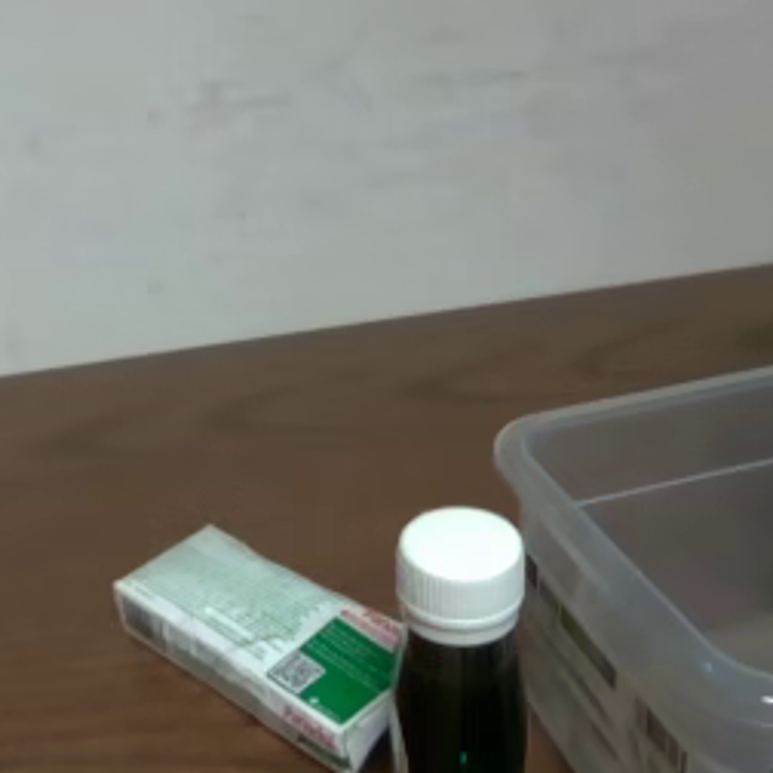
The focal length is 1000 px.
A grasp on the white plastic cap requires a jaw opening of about 1.1 inches.
